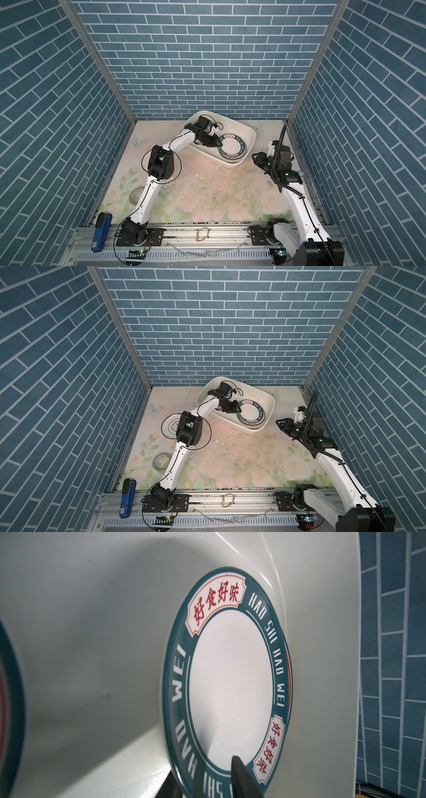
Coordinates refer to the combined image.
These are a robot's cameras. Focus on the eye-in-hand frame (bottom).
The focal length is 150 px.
What tool-frame translation puts the tip on the green lettered plate @ 231,681 (meters)? Digits only. Use signs: + is right and up and forward.
=> [+0.023, +0.023, +0.060]
